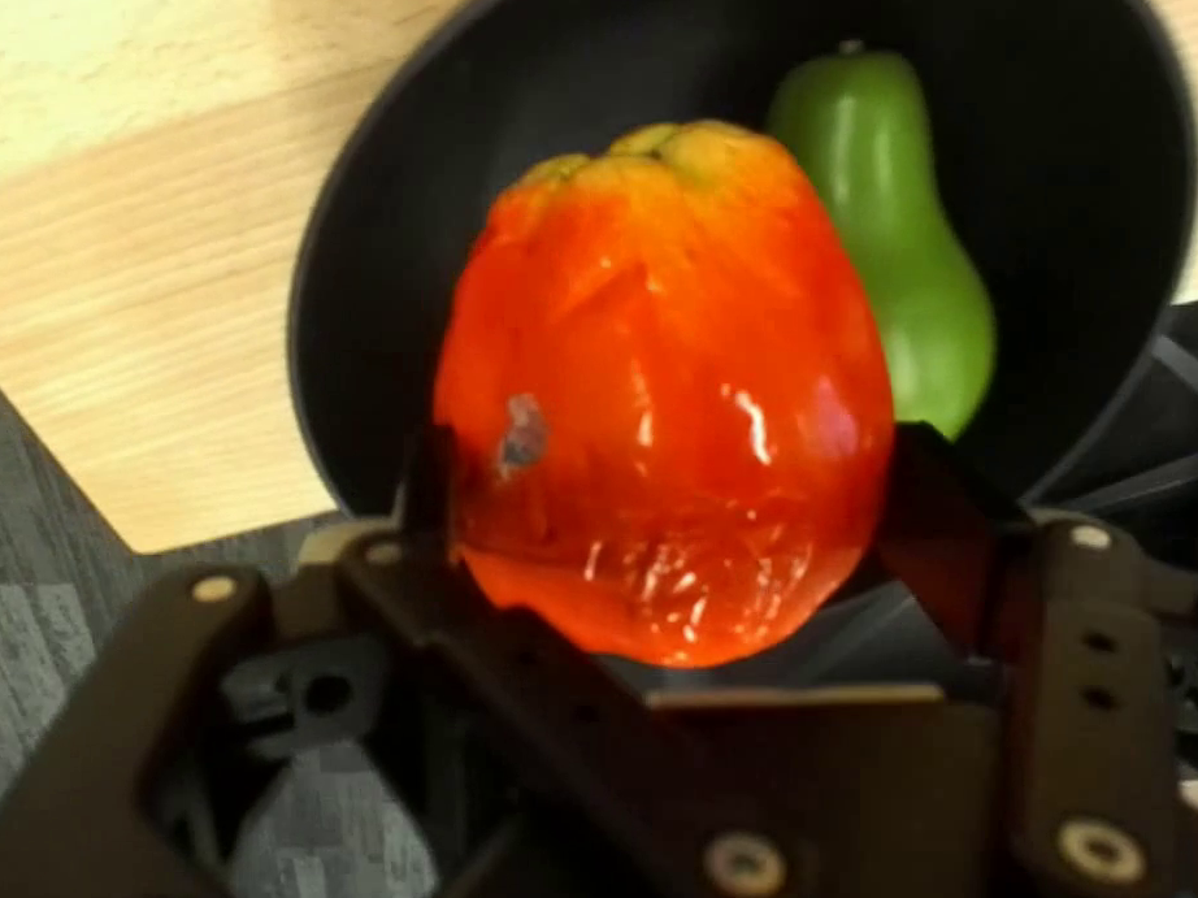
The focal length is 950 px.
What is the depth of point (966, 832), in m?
0.08
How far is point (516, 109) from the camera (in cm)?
21.6
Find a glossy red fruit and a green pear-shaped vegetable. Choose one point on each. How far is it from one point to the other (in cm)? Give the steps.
Glossy red fruit: at (663, 391), depth ~ 13.1 cm
Green pear-shaped vegetable: at (847, 109), depth ~ 19.6 cm
Gap in the image plane ~ 7.8 cm
Depth gap = 19.6 - 13.1 = 6.5 cm
Distance = sqrt(gap in the image plane**2 + depth gap**2) = sqrt(7.8**2 + 6.5**2) = 10.2 cm
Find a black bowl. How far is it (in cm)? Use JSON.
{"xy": [564, 60], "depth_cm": 21.1}
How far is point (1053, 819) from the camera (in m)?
0.07
